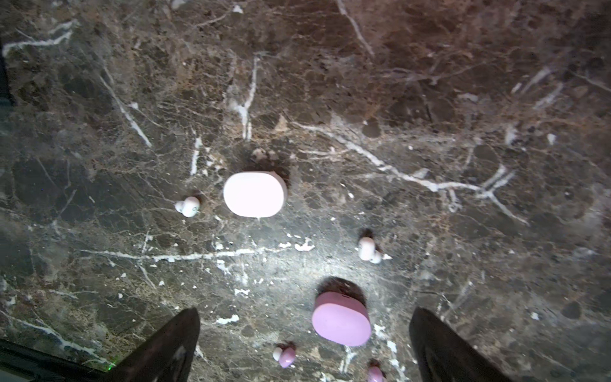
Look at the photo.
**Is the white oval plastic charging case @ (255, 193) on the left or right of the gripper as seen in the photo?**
left

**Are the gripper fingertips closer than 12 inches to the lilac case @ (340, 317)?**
yes

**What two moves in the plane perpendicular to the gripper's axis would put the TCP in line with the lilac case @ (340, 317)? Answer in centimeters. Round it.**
4 right; 11 down

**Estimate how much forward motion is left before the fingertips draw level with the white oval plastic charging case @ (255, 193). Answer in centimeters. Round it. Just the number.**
12

